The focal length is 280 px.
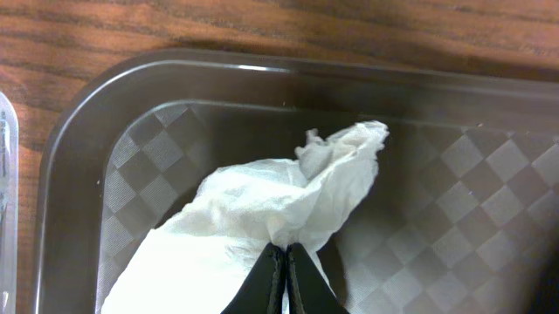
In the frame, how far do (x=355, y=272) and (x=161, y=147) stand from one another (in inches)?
3.54

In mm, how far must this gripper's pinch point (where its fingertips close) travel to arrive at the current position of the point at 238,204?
23

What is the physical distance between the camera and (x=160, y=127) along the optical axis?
0.109m

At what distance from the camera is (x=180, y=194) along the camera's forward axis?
0.360ft

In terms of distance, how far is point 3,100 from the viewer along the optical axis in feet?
0.342

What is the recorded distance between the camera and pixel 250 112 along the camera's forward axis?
0.359ft

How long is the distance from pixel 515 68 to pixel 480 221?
2.41 inches

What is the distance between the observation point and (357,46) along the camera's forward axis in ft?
0.361

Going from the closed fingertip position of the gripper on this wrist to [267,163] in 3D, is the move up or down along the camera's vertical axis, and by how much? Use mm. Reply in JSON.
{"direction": "up", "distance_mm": 31}

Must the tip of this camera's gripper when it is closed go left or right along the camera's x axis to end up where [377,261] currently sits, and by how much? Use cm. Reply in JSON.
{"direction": "right", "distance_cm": 3.8}

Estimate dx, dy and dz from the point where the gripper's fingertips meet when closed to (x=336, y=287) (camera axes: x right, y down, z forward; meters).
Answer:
(0.022, 0.017, 0.016)

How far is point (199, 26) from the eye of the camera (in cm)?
11.0

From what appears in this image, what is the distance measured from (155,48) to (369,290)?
5.00 inches

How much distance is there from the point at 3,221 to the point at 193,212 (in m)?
0.069

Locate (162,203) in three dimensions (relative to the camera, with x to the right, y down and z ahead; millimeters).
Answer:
(-46, 18, 110)

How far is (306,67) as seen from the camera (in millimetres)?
103

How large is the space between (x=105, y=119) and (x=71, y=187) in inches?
1.14

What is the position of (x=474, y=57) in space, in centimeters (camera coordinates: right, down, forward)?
(7.5, -3.9, 11.0)

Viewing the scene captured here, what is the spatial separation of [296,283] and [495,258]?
9.1 centimetres

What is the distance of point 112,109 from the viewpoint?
0.107 m

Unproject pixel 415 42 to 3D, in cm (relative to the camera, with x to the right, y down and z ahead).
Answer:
(5.2, -4.5, 11.0)

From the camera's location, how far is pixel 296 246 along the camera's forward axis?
0.090m
